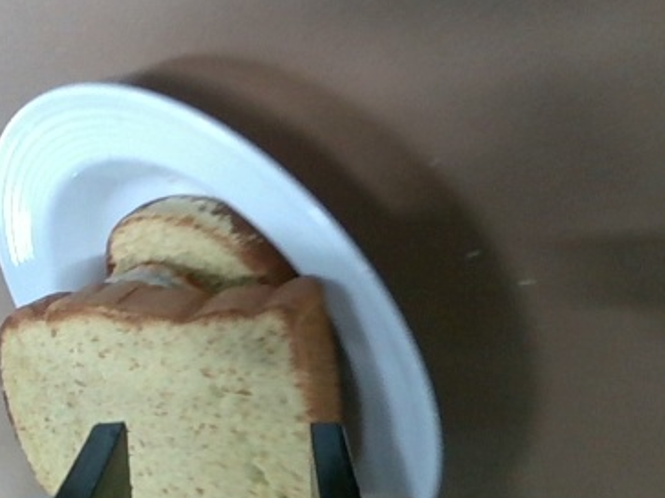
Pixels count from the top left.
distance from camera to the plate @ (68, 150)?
It's roughly 250 millimetres from the lens.
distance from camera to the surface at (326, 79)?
It's roughly 215 millimetres from the lens.
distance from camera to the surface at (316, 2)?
It's roughly 203 millimetres from the lens.
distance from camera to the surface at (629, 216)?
It's roughly 190 millimetres from the lens.
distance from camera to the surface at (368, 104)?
It's roughly 212 millimetres from the lens.
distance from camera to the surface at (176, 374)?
It's roughly 233 millimetres from the lens.
